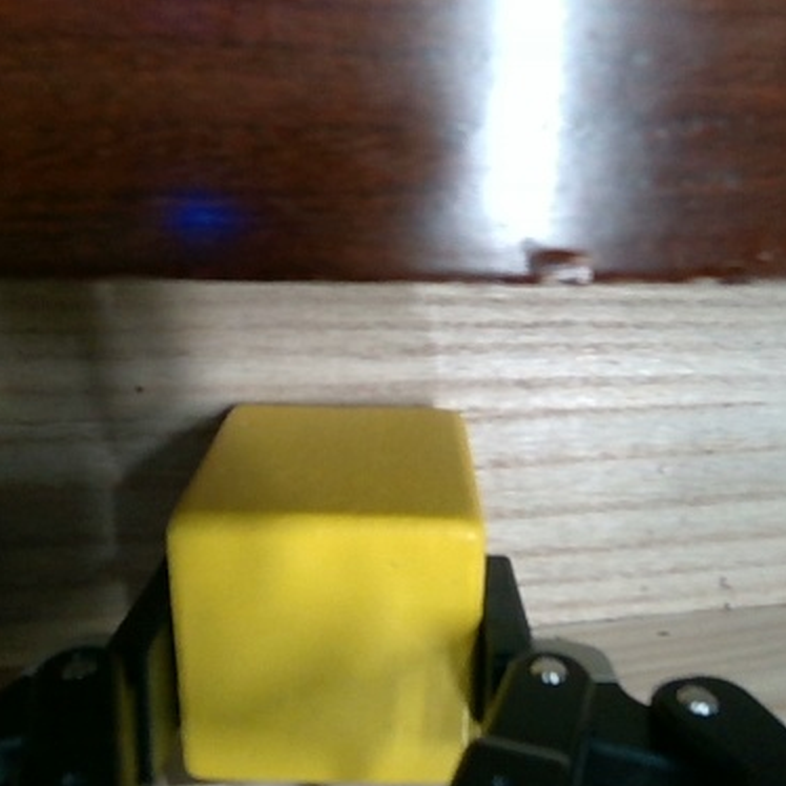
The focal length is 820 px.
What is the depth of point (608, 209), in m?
0.09
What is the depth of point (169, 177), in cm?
7.8
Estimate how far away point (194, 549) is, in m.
0.13
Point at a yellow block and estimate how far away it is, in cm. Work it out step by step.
Pixel: (328, 526)
Edge pixels: (170, 591), (481, 596)
Apparent size = sqrt((481 - 170)**2 + (596 - 591)**2) = 311 px
True size ~ 4.9 cm
Depth = focal length * true size / apparent size = 820 * 4.9 / 311 = 12.9 cm
